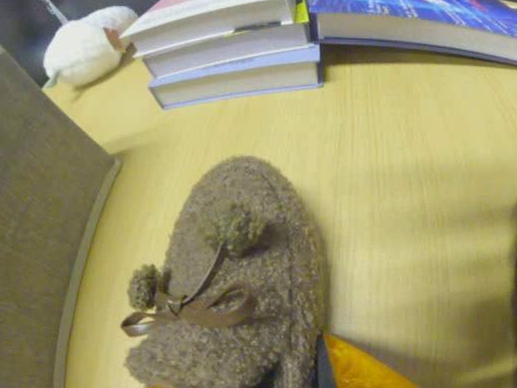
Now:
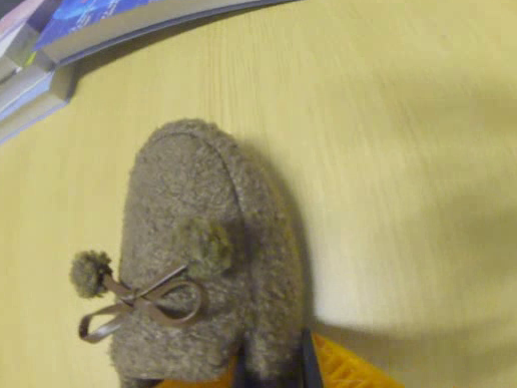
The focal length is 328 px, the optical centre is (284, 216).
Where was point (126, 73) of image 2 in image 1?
[407, 81]
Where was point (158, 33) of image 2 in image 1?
[428, 55]
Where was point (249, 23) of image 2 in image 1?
out of view
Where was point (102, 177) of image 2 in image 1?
[411, 179]
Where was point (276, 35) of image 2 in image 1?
out of view
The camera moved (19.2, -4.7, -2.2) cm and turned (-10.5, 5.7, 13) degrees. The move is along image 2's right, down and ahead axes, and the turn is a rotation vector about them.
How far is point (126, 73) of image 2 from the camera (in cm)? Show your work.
In image 1: (407, 81)
Lens distortion: too large to triangulate
Estimated depth: about 25.2 cm
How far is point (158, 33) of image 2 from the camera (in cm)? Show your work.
In image 1: (428, 55)
Lens distortion: too large to triangulate
Estimated depth: about 25.9 cm
